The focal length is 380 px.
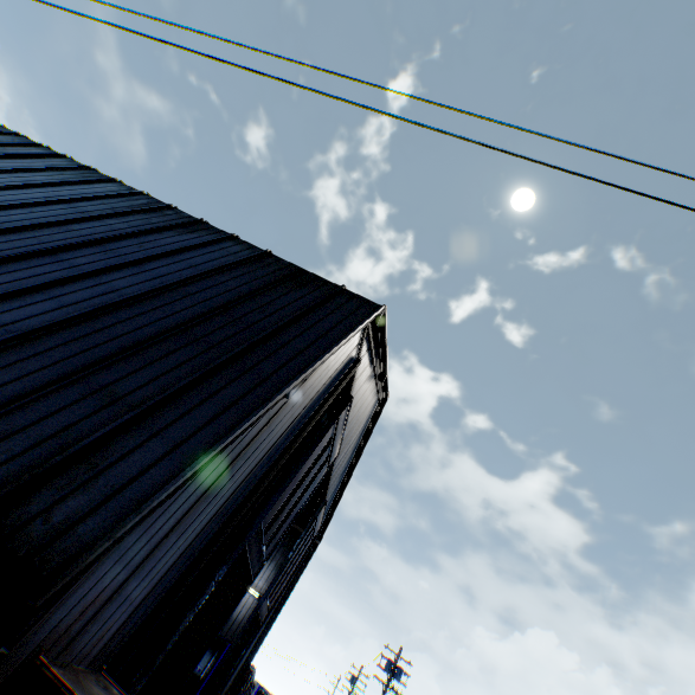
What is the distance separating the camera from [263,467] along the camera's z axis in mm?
9487

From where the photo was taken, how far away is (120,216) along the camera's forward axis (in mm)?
12058

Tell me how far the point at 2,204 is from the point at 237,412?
32.7ft

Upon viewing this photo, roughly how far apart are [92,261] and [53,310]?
7.86 ft

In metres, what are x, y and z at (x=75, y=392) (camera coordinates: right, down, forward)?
(-4.52, 0.75, 6.20)

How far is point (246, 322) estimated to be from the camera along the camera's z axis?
9.05 metres

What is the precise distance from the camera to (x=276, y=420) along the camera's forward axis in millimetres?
8785

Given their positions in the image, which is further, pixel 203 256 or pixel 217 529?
pixel 203 256

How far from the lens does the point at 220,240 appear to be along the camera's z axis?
12443 mm

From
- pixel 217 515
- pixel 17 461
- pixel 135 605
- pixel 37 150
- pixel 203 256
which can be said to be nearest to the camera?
pixel 17 461

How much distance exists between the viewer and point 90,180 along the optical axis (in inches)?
535

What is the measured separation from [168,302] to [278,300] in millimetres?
2732

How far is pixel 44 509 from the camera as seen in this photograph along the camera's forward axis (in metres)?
4.67

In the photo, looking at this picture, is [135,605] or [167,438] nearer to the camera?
[167,438]

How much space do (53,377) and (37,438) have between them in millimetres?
1343

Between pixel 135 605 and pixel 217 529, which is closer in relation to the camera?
pixel 135 605

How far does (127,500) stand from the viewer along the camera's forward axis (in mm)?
5015

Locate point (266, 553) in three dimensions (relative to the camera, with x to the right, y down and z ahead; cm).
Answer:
(-304, 765, 1391)

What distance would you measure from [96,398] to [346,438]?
13789 millimetres

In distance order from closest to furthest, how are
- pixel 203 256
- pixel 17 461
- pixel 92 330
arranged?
pixel 17 461
pixel 92 330
pixel 203 256

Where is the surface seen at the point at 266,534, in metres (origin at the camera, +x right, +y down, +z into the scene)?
(-2.73, 6.24, 12.50)

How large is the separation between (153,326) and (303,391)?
373 centimetres

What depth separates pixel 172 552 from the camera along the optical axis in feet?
23.1
